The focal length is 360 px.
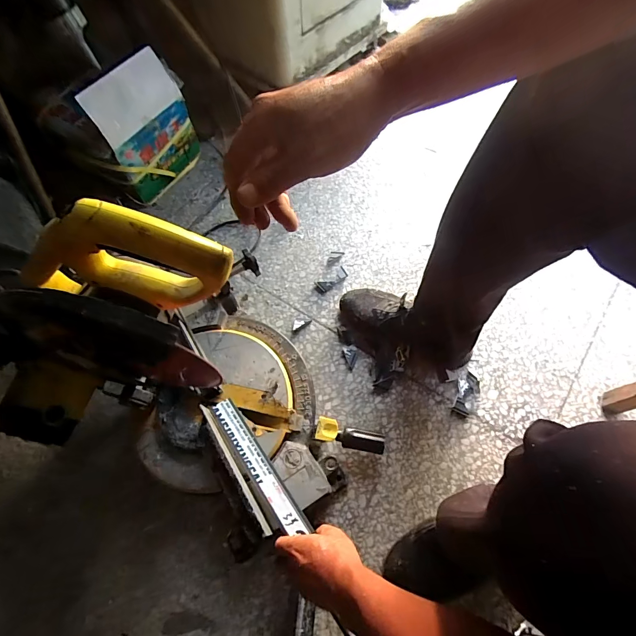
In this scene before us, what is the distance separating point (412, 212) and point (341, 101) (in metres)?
0.709

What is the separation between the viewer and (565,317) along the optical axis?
729 millimetres

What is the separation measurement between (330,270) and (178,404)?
0.411 meters

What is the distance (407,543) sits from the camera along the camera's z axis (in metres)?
0.552

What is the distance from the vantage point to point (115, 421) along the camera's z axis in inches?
26.60

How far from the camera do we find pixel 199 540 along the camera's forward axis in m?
0.588

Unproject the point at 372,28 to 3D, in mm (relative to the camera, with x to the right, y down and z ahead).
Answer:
(153, -814, 1024)

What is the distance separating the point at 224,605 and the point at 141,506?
21.0 centimetres

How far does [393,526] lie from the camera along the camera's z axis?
591 mm

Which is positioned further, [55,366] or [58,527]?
[58,527]

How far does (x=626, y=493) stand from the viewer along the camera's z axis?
0.663ft

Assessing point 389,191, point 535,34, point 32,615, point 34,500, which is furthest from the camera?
point 389,191

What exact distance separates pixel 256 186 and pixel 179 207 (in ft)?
2.307

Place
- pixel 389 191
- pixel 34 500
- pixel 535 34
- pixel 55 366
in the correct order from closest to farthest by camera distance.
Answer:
1. pixel 535 34
2. pixel 55 366
3. pixel 34 500
4. pixel 389 191

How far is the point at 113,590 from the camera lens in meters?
0.559

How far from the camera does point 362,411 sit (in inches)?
26.56

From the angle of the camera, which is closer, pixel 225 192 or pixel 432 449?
pixel 432 449

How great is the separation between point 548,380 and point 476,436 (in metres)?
0.178

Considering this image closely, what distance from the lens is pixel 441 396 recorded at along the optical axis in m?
0.679

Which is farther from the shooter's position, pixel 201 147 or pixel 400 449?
pixel 201 147

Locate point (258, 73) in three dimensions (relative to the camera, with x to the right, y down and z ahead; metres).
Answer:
(-0.152, -0.617, 0.917)

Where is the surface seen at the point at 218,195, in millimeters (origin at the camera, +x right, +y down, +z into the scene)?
(-249, -305, 901)

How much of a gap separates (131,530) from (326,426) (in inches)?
14.57
